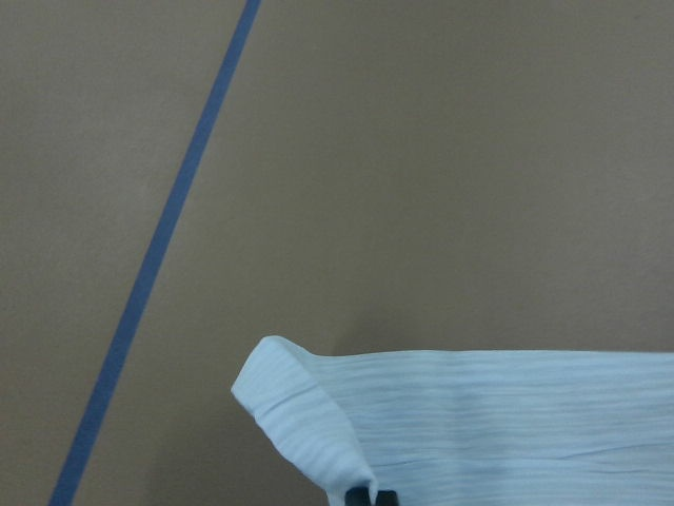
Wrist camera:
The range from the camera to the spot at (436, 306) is 24.4 centimetres.
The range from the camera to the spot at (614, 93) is 30.3 centimetres.
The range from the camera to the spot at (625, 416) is 21.9 centimetres.
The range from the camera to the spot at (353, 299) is 24.7 centimetres.
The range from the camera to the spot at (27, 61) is 32.2 centimetres.
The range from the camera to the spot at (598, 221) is 26.4 centimetres.
